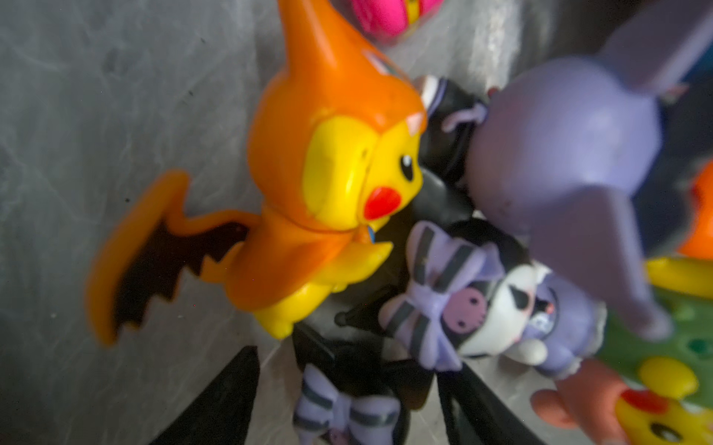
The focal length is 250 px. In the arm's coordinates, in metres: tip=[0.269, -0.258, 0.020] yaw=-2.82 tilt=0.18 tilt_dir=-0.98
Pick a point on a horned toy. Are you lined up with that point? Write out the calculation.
Horned toy: pixel (340, 408)
Going straight down, the gripper lands at: (349, 359)
Offset right in the image ≈ -0.001 m
Offset up in the image ≈ 0.003 m
Image right, in the arm's axes = (cos(yaw), sin(yaw)) = (cos(-2.82), sin(-2.82)) = (-0.949, -0.316)
Image up, in the arm's axes = (-sin(yaw), cos(yaw)) = (0.316, -0.949)
Move = offset right * image right + offset up * image up = -0.001 * (-0.949, -0.316) + 0.003 * (0.316, -0.949) = (0.002, -0.003) m
New position = tip + move = (0.269, -0.258) + (0.002, -0.003) = (0.271, -0.261) m
Length of the move = sqrt(0.002^2 + (-0.003)^2) = 0.004 m
Lined up (within 0.02 m)? 0.004 < 0.02, so yes
